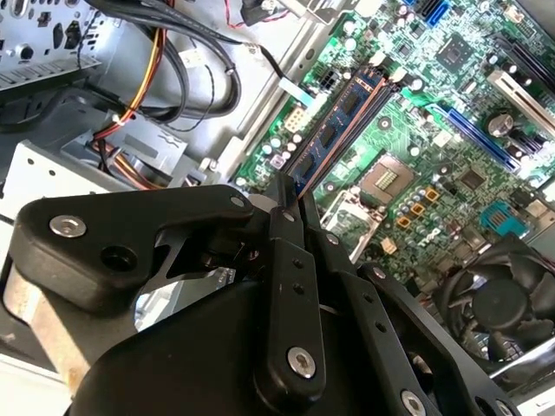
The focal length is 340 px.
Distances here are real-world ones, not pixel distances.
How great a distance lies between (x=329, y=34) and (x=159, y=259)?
24.2 centimetres

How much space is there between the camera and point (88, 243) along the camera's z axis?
0.069 m

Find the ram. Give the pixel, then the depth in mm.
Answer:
(334,131), 293 mm

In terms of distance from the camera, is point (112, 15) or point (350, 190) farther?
point (350, 190)

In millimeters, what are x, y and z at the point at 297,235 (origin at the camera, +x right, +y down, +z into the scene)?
(7, 9, 113)

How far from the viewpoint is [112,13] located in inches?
8.40

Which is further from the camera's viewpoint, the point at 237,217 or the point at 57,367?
the point at 237,217

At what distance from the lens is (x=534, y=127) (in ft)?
0.970

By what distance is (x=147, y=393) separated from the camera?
0.173 feet

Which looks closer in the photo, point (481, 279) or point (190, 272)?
point (190, 272)

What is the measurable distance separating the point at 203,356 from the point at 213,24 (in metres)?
0.267

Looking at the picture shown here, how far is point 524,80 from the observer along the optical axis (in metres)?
0.268

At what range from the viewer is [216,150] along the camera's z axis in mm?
323

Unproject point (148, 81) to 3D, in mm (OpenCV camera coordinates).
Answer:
(-87, -86, 232)

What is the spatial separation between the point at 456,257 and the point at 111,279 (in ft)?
1.231

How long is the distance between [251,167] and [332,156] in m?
0.075

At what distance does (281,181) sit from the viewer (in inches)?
5.97

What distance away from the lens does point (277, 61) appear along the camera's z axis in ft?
0.933
